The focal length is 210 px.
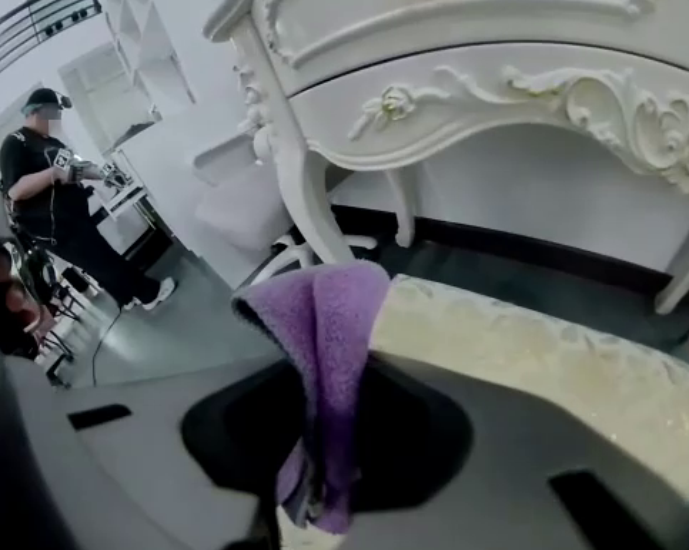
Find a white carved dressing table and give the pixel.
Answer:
(511,16)

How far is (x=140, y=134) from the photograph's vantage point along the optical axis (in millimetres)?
445

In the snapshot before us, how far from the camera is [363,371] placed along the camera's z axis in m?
0.094

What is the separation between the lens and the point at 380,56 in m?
0.110

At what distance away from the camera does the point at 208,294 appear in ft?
3.238

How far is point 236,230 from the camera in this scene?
1.393 feet

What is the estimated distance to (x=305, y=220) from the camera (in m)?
0.353

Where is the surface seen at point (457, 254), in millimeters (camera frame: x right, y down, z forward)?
(394, -65, 709)

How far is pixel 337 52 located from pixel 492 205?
616 millimetres

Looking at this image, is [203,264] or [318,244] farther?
[203,264]

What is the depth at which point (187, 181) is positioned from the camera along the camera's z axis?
627mm

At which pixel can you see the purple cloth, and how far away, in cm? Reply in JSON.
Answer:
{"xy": [328, 329], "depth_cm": 8.6}

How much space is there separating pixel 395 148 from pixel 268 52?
186 mm

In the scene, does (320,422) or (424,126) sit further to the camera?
(424,126)

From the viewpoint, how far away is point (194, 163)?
60.9 centimetres

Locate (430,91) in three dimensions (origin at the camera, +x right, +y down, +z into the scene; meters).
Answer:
(0.064, -0.129, 0.117)

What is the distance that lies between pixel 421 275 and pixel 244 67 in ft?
2.307

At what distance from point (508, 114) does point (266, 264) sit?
999 mm
